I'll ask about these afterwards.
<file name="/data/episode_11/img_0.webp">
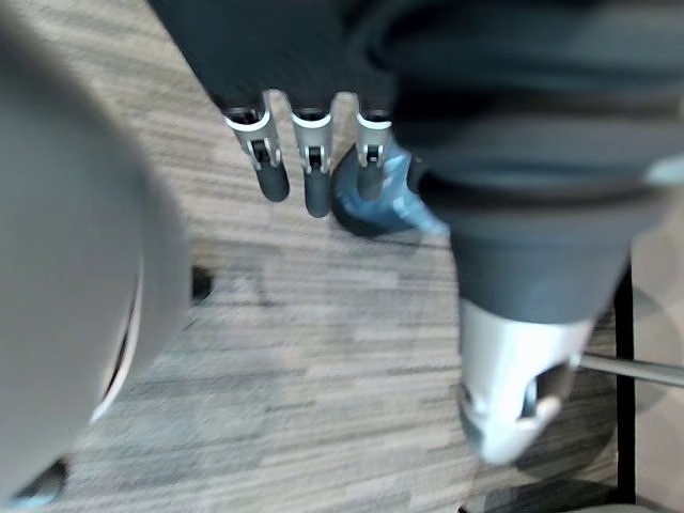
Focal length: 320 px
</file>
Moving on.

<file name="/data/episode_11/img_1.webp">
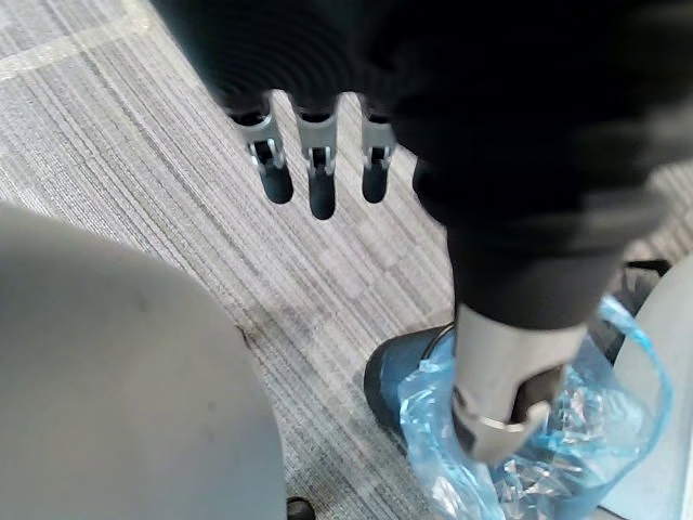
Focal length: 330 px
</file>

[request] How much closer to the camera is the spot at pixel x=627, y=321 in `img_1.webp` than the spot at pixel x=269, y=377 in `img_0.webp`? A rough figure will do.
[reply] 24 centimetres
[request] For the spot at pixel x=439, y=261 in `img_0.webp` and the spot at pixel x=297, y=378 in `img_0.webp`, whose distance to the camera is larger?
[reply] the spot at pixel x=439, y=261 in `img_0.webp`
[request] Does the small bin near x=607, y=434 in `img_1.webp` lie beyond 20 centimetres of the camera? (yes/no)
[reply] yes
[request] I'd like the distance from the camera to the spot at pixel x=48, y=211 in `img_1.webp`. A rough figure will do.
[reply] 49 centimetres
